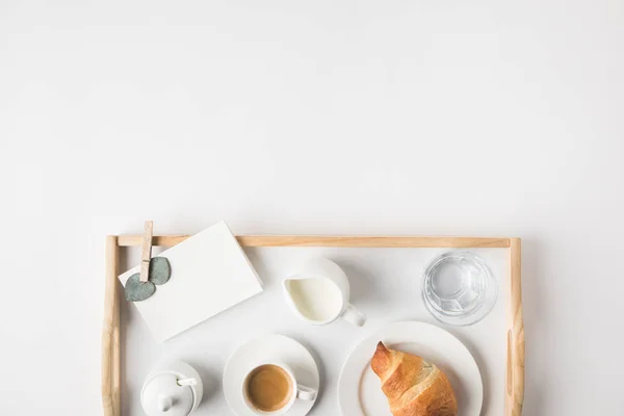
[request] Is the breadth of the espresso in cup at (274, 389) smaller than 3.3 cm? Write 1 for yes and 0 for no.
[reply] 0
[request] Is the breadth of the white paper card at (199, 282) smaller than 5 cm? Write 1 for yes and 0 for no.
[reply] 0
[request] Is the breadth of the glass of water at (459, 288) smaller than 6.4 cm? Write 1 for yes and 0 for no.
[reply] 0
